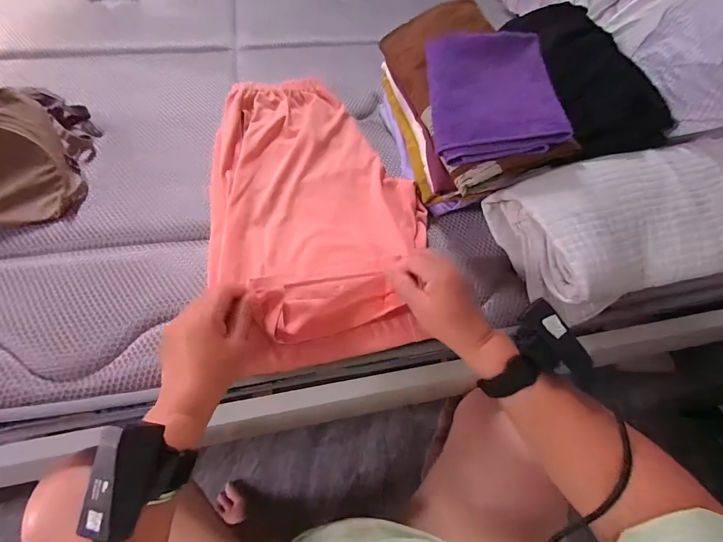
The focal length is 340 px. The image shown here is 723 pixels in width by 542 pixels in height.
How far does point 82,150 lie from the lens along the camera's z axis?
490 millimetres

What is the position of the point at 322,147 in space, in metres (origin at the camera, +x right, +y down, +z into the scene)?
(-0.057, -0.180, 0.498)

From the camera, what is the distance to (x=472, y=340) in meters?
0.32

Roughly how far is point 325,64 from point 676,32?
490mm

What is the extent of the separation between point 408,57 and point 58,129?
481mm

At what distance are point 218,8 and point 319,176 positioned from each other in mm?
523

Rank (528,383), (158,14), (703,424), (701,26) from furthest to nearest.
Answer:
(158,14), (703,424), (701,26), (528,383)

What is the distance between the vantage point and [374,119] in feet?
1.89

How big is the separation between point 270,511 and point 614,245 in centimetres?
77.6

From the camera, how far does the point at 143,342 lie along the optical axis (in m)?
0.37

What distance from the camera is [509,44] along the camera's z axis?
402mm

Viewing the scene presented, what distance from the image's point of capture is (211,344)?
0.30 metres

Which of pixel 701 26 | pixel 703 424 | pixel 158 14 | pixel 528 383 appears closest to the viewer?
pixel 528 383

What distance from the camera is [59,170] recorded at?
1.451ft

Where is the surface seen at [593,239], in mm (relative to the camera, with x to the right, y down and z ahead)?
(241, -33, 355)

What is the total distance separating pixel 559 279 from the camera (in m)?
0.38

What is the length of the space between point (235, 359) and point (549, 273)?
0.35 metres

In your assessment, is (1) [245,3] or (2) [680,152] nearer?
(2) [680,152]

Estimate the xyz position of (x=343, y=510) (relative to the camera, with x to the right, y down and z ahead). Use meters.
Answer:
(-0.038, 0.516, 0.735)

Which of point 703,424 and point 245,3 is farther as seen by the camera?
point 245,3

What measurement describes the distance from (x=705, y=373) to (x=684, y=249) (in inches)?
13.66

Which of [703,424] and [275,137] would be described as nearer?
[275,137]

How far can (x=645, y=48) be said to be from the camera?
1.353 feet
